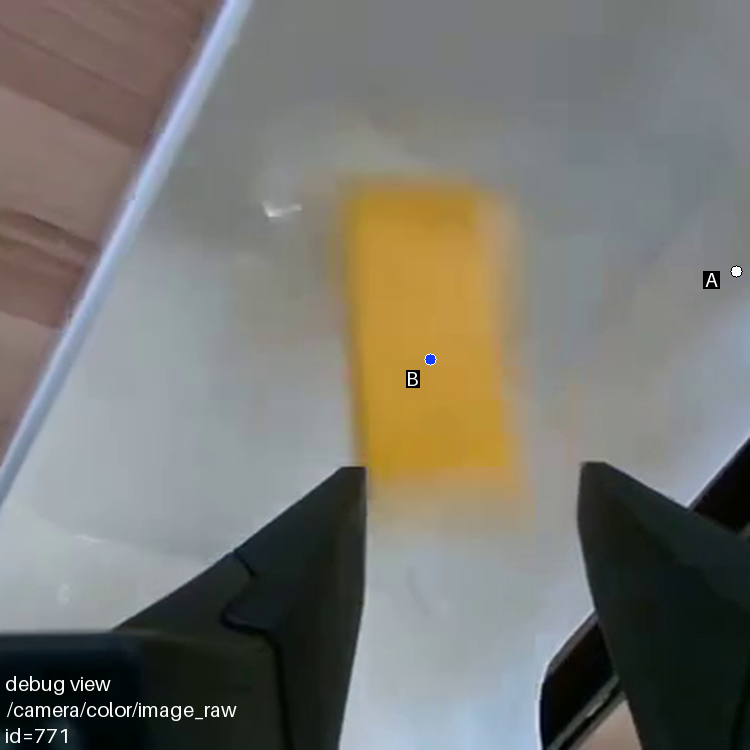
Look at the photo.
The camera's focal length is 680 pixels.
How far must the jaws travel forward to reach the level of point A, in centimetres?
7.7
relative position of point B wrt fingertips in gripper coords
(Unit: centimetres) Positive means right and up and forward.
(-0.6, 0.4, 5.3)
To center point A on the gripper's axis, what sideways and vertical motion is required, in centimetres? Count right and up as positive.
(7.3, 2.0)
